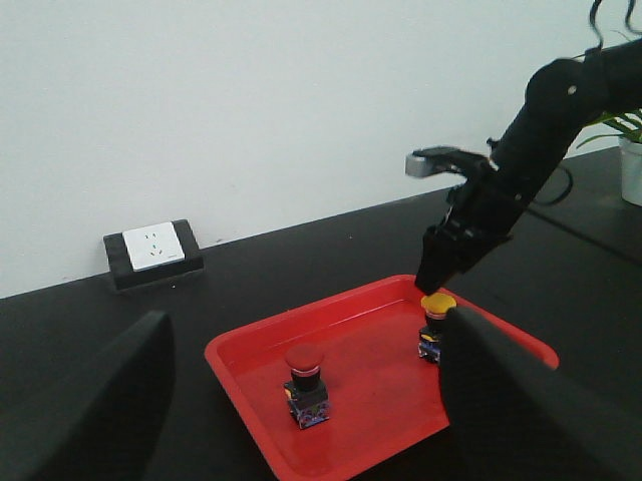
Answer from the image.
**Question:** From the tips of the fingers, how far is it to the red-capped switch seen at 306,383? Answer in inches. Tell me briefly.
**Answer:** The red-capped switch seen at 306,383 sits 15.1in from the gripper's fingertips.

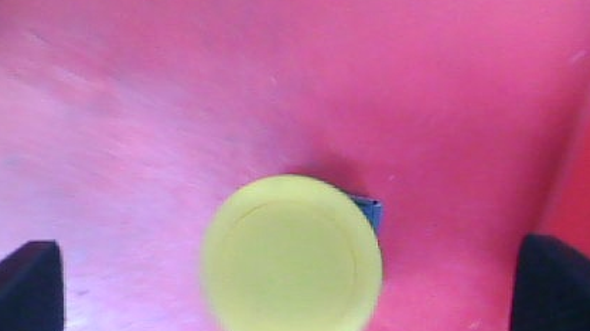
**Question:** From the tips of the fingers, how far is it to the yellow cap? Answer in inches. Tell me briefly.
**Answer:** The yellow cap sits 1.2in from the gripper's fingertips.

